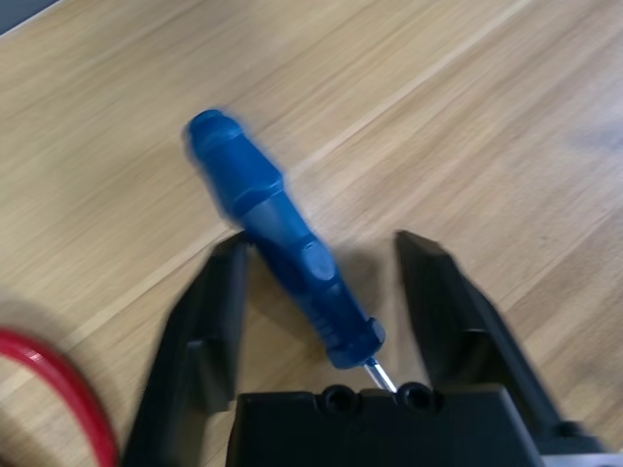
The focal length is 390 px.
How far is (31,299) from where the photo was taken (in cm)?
14.2

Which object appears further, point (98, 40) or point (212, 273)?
point (98, 40)

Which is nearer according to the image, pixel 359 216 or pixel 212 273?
pixel 212 273

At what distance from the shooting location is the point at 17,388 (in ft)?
0.462

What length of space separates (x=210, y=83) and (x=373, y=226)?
0.285 ft

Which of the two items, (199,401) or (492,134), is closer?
(199,401)

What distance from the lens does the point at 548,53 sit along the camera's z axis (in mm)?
157

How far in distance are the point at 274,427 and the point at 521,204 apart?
13.3 cm

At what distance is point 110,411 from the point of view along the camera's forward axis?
0.138 meters

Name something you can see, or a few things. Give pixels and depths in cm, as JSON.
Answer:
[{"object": "screwdriver", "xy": [283, 232], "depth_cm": 12.8}]

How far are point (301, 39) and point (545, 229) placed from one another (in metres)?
0.125

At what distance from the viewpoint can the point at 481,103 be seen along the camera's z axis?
0.154 m

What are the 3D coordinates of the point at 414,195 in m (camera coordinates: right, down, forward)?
(0.040, -0.016, 0.149)

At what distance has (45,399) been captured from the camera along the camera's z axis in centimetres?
14.0

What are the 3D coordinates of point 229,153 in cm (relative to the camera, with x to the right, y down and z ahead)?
(-2.7, -2.8, 13.0)

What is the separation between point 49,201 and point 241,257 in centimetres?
8.7

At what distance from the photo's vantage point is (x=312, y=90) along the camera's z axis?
0.509ft

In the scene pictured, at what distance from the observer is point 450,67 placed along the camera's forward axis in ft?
0.510
